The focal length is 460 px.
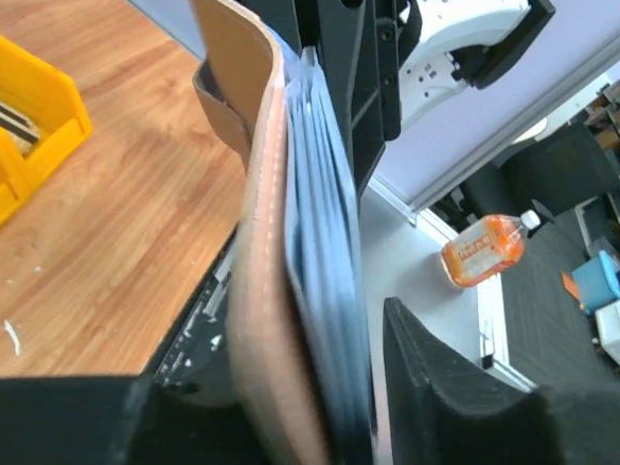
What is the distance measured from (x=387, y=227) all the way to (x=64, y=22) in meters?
0.606

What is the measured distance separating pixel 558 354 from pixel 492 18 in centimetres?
292.1

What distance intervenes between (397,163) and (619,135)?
5187 mm

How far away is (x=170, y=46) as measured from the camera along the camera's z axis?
782 millimetres

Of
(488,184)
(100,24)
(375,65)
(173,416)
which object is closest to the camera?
(173,416)

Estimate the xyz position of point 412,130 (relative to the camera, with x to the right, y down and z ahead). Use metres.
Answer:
(0.200, -0.196, 0.872)

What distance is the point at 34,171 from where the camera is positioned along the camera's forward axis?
0.475 meters

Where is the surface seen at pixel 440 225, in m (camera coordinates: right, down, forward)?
(0.293, -0.016, 1.006)

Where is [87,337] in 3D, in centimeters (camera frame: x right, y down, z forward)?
(-21.3, 10.1, 45.7)

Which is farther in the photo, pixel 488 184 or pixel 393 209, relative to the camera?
pixel 488 184

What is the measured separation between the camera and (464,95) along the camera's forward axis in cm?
80.1

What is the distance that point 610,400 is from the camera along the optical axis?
0.115 ft

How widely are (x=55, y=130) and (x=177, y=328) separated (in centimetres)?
24.7

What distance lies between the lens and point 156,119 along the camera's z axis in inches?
26.39

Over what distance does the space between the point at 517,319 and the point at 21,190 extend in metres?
2.771

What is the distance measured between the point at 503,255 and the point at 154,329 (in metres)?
0.618

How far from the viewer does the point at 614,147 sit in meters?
4.855

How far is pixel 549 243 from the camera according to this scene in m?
3.771

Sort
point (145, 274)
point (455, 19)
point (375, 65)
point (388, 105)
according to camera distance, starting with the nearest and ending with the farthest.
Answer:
point (375, 65) → point (388, 105) → point (455, 19) → point (145, 274)

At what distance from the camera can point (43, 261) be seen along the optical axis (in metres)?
0.473

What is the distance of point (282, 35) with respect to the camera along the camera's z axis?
15.1cm

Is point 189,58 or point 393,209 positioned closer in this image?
point 189,58

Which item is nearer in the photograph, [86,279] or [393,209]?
[86,279]
